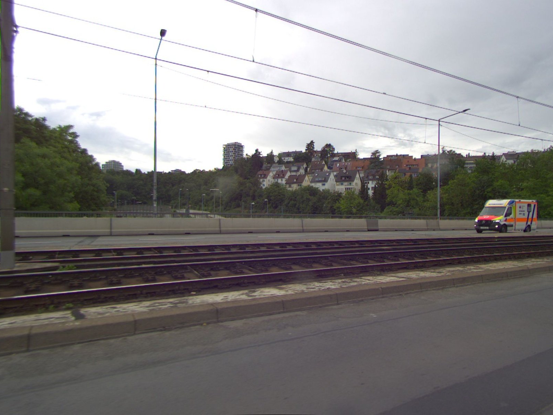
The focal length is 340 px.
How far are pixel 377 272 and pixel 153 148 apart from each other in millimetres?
17545

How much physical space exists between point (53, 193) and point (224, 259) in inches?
772

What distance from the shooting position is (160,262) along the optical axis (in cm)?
850

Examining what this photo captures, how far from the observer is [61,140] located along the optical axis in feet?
109

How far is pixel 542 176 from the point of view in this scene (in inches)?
2742

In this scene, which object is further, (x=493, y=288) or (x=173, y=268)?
(x=173, y=268)

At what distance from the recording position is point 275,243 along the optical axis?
13494 millimetres

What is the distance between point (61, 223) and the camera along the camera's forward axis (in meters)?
16.9

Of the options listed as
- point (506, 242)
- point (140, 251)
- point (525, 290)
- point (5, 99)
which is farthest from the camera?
point (506, 242)

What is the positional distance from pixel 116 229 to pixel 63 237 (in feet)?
10.3

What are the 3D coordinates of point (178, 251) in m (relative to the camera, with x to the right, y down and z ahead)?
(-2.92, 1.27, 10.11)

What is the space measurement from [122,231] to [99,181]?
18.9 m

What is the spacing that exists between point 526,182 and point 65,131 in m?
73.3

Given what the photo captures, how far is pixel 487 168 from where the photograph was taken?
71667mm

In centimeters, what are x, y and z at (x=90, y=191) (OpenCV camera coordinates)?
(-1678, -140, 3075)

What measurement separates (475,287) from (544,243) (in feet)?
43.6

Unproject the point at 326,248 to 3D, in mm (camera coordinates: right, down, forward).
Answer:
(1705, 1327, 11559)

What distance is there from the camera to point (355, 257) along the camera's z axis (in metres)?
10.3

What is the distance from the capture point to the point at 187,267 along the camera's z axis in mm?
7814

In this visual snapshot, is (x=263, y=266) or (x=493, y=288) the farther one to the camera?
(x=263, y=266)

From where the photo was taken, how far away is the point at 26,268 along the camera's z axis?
6.85m

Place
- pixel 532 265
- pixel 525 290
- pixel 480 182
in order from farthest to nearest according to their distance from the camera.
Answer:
pixel 480 182, pixel 532 265, pixel 525 290

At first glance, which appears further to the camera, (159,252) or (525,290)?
(159,252)
